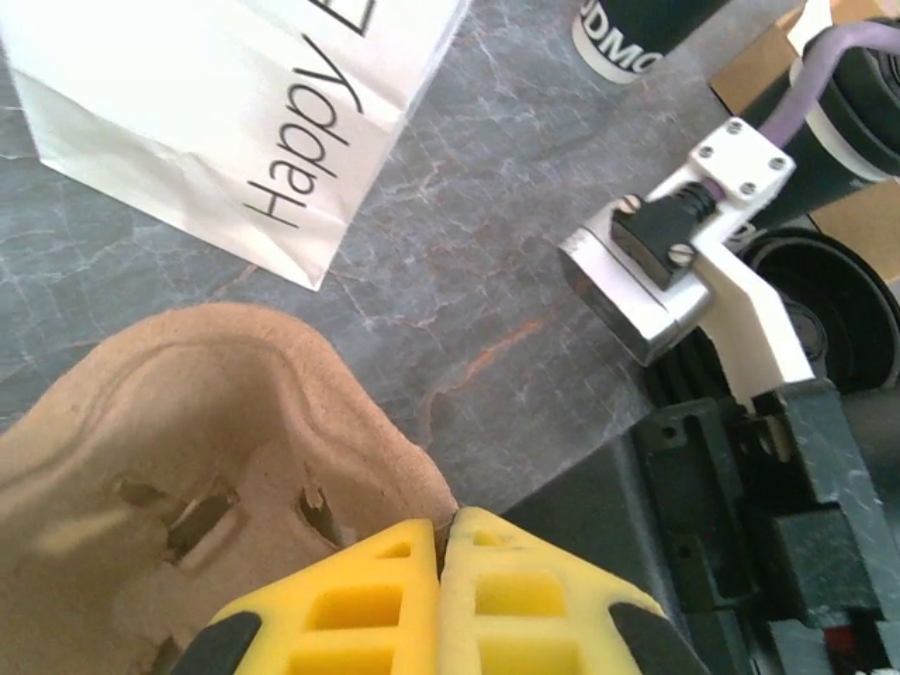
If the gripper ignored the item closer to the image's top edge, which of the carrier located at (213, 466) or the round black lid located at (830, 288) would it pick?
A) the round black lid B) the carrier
B)

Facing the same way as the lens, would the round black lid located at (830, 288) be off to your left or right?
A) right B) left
A)

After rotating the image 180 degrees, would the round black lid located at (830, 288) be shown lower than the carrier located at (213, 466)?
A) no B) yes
B)

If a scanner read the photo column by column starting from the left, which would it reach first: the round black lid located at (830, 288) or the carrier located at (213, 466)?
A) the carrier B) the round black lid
A)

